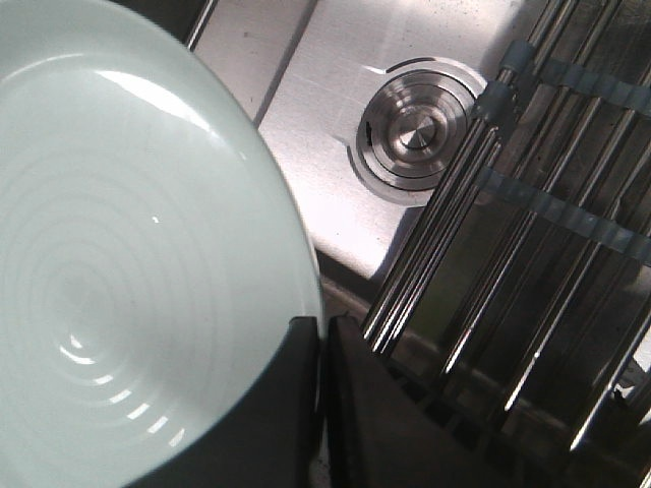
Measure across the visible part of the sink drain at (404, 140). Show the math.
Actual span ≈ 13.6 cm
Endpoints: (376, 192), (447, 62)
Span in the image = √((447 - 376)² + (192 - 62)²) = 148 px
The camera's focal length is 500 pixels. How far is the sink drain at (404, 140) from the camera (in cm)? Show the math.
Depth = focal length × actual span / span in the image = 500 × 13.6 / 148 = 45.9 cm
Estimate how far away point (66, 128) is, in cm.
14.7
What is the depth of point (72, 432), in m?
0.153
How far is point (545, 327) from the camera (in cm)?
29.5
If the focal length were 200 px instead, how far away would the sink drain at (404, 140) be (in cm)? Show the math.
Depth = focal length × actual span / span in the image = 200 × 13.6 / 148 = 18.4 cm
